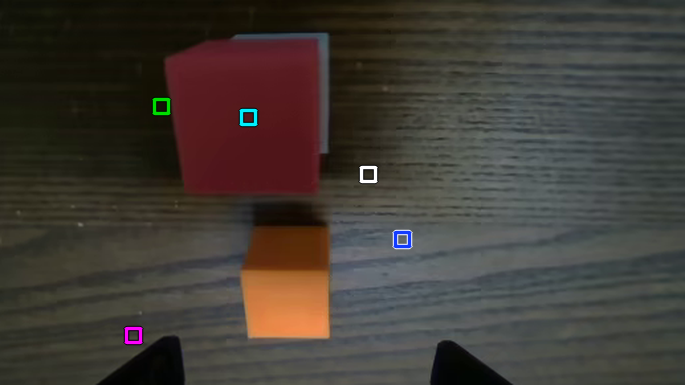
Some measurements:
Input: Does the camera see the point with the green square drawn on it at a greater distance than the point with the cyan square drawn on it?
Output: Yes.
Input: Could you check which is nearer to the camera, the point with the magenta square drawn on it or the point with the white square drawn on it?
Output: The point with the white square drawn on it sits closer.
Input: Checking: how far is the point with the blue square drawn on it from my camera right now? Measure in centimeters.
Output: Close to 14.8 cm.
